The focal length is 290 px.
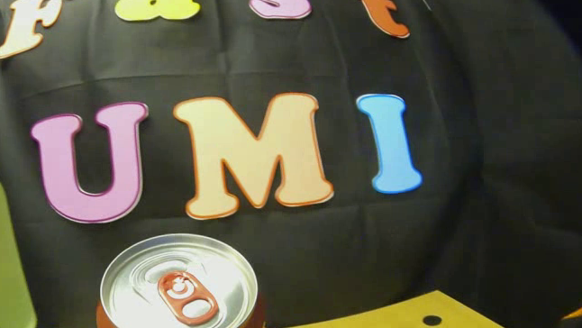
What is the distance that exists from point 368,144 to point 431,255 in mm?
376

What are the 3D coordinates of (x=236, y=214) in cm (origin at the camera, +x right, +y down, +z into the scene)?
(-11.4, 12.3, 59.0)

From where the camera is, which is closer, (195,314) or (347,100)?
(195,314)

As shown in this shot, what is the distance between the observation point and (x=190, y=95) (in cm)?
59.1

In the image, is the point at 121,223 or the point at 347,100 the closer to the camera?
the point at 121,223

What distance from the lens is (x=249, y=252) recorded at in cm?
59.1

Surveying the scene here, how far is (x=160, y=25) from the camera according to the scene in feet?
1.956

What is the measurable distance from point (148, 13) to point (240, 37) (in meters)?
0.257

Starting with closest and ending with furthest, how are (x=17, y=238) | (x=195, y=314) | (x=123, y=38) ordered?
1. (x=195, y=314)
2. (x=17, y=238)
3. (x=123, y=38)

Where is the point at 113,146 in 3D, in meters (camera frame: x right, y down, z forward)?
(-0.368, -0.052, 0.515)

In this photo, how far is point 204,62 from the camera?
24.21 inches

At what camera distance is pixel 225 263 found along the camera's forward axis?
0.311ft

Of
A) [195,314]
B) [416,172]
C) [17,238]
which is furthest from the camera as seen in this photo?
[416,172]

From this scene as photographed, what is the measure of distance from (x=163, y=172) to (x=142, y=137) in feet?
0.326

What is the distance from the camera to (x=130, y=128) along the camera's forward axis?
0.531 m

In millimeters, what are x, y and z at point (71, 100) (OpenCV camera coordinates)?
(-478, -190, 497)

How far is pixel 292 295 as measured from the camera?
0.623 metres

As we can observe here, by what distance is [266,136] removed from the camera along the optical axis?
2.056 ft

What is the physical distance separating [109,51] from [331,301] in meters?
0.900

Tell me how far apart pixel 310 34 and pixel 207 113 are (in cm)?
39.8

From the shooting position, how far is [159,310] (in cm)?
7.3

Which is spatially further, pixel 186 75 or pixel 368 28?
pixel 368 28

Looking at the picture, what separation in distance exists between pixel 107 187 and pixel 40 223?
200mm
